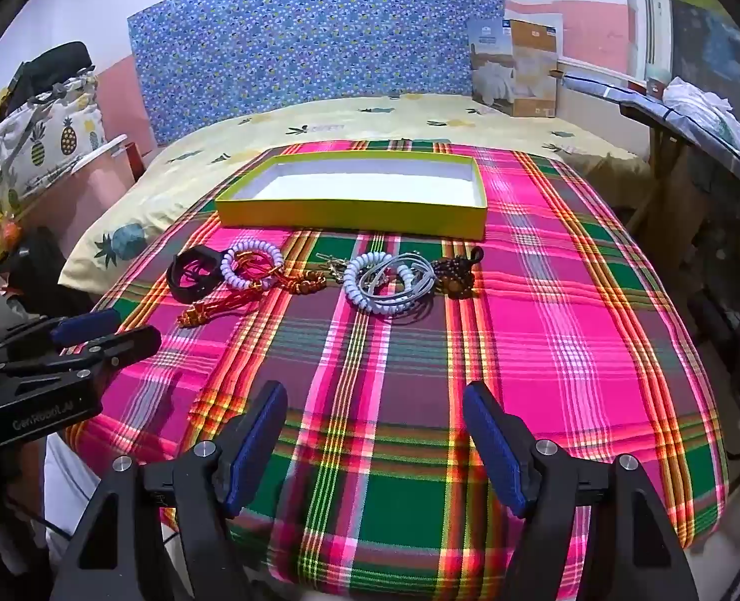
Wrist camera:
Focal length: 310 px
Query: What depth does the camera see the point at (584, 457) at in cm? Tell me briefly.
Result: Estimated at 12.1 cm.
Query: How far does the point at (505, 361) lie from the point of view of this shot in cm? Tell me briefly.
Result: The camera is 17.2 cm from the point at (505, 361).
Query: What is the Euclidean distance between the point at (436, 156) and the point at (505, 361) in cm? Tell me briefly.
Result: It comes to 28.7 cm.
